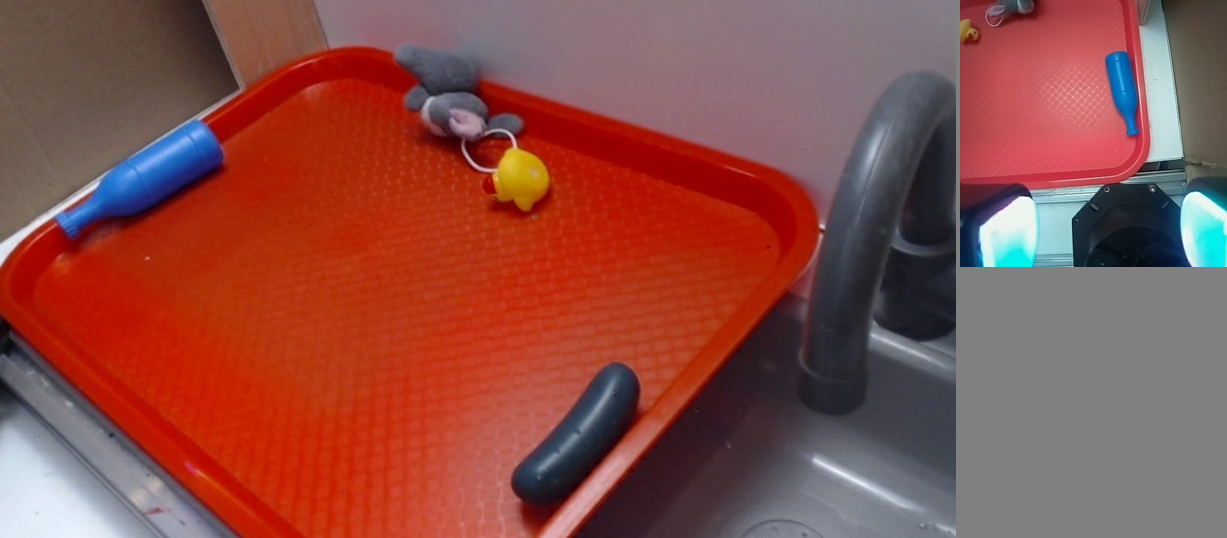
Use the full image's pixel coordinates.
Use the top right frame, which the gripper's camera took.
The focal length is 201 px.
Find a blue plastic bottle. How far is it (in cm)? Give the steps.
Pixel: (1122, 91)
Opposite edges: (1115, 52), (1133, 136)
Span in pixels = √((1133 - 1115)² + (136 - 52)²) = 86 px
True span ≈ 11.3 cm
Depth = focal length × true span / span in pixels = 201 × 11.3 / 86 = 26.4 cm
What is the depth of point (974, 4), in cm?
29.6
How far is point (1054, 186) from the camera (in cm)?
27.6
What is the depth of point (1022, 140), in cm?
28.7
